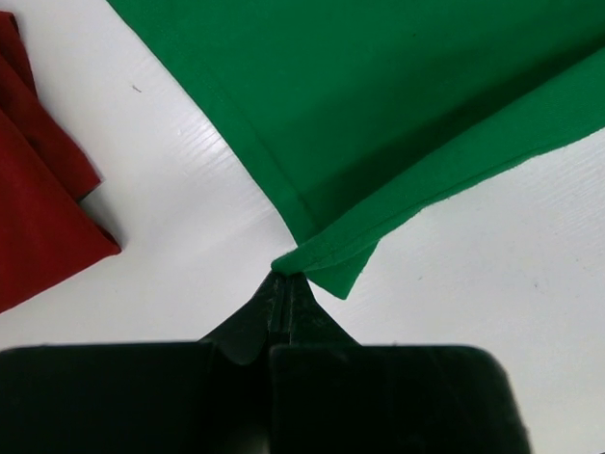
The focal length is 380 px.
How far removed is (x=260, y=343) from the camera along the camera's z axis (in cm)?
7.4

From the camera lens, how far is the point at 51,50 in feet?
0.76

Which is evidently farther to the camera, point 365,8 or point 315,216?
point 315,216

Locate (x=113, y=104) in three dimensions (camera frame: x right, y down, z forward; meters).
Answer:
(-0.122, -0.079, 0.242)

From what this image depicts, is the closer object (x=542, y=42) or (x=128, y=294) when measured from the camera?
(x=542, y=42)

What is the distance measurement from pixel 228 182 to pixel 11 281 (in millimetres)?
160

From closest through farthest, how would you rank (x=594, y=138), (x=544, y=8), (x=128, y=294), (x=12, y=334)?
(x=544, y=8) → (x=594, y=138) → (x=128, y=294) → (x=12, y=334)

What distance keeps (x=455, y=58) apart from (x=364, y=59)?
0.05 metres

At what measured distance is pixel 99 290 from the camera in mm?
300

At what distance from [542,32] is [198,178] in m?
0.22

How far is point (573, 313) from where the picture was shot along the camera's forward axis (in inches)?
10.76

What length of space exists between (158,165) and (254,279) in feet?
0.35

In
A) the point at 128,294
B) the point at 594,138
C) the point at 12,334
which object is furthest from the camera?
the point at 12,334

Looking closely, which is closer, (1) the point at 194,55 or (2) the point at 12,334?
(1) the point at 194,55

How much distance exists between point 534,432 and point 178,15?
418 millimetres

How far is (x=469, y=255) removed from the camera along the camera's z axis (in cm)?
26.3

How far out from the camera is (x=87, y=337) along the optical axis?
0.32m

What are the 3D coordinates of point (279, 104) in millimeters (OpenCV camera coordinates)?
(-14, -75, 233)

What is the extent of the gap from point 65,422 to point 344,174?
0.23m

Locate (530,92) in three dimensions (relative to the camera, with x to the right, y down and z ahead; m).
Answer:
(0.129, -0.076, 0.212)

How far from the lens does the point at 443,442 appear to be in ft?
0.10

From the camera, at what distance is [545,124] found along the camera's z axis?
20.6 cm

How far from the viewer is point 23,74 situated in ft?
0.77
